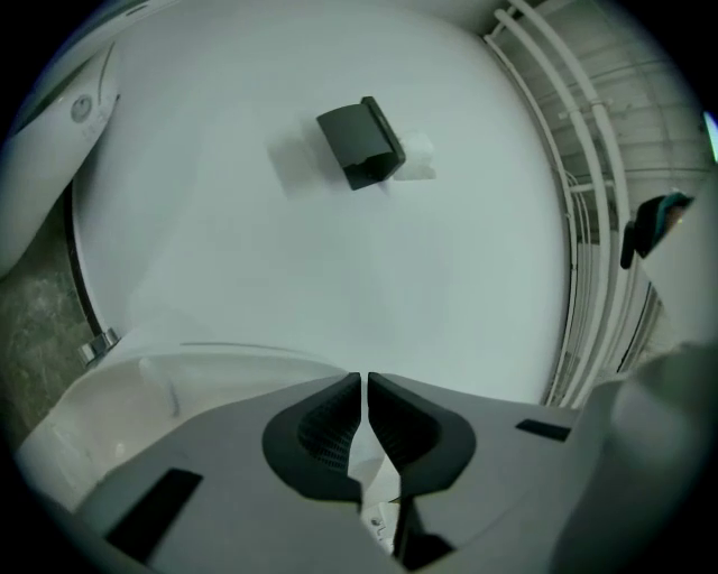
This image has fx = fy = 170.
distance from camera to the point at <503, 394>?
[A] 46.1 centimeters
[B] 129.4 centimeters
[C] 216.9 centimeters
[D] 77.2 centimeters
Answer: D
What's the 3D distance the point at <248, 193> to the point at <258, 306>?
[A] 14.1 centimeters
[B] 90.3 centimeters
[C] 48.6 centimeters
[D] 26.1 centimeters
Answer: D
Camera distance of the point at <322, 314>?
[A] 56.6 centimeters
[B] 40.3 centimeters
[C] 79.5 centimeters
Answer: B
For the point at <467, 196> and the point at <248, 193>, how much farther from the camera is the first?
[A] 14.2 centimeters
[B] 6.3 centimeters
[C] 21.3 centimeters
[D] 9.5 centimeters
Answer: A
